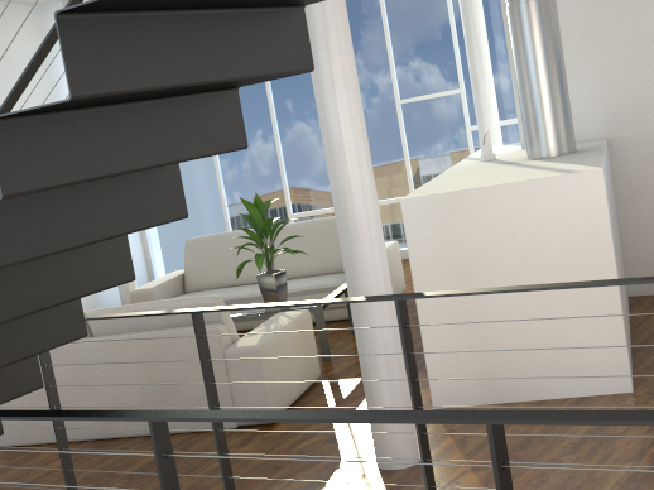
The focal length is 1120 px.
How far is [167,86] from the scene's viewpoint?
94.0 inches

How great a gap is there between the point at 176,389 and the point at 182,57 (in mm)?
2480

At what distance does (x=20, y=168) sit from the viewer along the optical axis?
2.33m

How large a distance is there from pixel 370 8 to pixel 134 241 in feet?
8.84

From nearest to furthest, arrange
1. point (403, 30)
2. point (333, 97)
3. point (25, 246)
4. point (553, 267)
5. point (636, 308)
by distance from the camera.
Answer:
point (25, 246)
point (333, 97)
point (553, 267)
point (636, 308)
point (403, 30)

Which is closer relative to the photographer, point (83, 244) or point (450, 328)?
point (83, 244)

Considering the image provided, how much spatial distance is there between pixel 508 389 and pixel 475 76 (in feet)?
11.9

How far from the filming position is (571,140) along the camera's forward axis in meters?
5.26

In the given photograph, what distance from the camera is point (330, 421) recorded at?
1.89m

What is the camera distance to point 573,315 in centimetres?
430

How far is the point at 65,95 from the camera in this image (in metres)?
8.46

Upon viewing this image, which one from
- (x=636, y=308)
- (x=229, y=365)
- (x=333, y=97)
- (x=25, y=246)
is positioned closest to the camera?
(x=25, y=246)

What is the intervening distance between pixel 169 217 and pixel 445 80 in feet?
19.2

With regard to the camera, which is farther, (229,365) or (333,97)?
(229,365)

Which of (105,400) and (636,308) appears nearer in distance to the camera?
(105,400)

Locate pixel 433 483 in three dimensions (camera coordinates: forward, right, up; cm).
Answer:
(307, 29, -65)

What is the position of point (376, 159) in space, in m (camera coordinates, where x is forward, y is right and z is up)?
(8.92, 0.38, 0.67)

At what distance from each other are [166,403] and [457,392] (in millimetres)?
1221

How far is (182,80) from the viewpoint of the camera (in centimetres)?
243

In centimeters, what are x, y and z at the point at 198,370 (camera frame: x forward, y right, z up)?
(463, -53, -52)

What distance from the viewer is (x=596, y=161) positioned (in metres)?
4.57

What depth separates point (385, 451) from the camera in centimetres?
381

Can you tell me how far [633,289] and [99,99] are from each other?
4328mm
